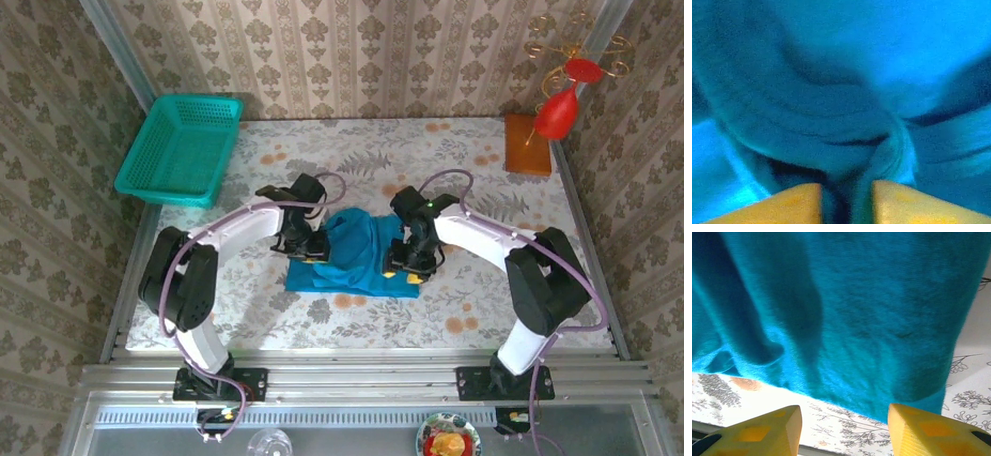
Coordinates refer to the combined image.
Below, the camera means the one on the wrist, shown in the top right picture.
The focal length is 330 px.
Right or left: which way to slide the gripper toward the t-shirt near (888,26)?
right
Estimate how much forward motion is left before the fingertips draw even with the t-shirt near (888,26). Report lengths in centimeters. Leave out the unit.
4.7
